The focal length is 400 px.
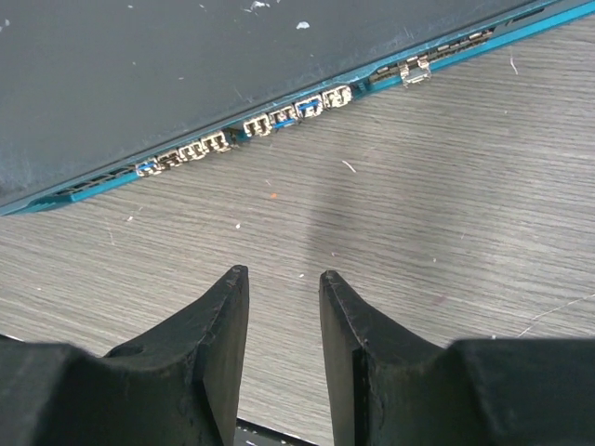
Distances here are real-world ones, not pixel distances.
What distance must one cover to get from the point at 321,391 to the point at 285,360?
1.14 inches

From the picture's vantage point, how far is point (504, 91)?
20.4 cm

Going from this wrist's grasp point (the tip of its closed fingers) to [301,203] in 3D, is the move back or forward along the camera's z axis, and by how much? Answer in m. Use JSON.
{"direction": "forward", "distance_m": 0.088}

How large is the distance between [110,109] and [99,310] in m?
0.147

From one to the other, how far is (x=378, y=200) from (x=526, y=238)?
0.078 meters

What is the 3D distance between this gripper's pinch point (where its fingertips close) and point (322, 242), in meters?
0.090

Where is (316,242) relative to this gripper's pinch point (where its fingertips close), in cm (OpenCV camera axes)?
(1.7, -0.9, 8.8)

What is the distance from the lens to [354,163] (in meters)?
0.226

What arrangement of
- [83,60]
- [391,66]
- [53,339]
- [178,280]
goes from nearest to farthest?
1. [391,66]
2. [83,60]
3. [178,280]
4. [53,339]

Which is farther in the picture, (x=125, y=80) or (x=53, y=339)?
(x=53, y=339)

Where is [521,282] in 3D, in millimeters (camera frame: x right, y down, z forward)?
(118, 32, 212)

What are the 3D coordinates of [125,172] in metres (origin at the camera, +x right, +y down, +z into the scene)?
(-0.106, -0.031, 0.247)

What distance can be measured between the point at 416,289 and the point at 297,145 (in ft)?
0.348

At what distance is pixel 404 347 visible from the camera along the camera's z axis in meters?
0.077

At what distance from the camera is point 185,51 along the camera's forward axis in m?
0.198

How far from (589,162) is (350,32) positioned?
13.3cm

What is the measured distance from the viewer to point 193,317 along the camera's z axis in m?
0.094

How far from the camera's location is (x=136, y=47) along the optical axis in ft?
0.669

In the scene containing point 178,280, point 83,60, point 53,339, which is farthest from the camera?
point 53,339

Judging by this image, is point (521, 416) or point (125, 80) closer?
point (521, 416)

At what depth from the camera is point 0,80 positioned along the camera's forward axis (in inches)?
8.92

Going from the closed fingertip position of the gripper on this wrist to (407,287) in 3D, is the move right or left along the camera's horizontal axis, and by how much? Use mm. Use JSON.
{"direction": "right", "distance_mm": 68}

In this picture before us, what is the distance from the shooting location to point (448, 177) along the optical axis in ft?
0.706

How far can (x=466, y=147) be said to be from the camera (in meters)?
0.211

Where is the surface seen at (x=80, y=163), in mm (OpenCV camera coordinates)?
(-120, -33, 220)

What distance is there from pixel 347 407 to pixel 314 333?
0.566ft

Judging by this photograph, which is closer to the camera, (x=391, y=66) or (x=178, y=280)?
(x=391, y=66)
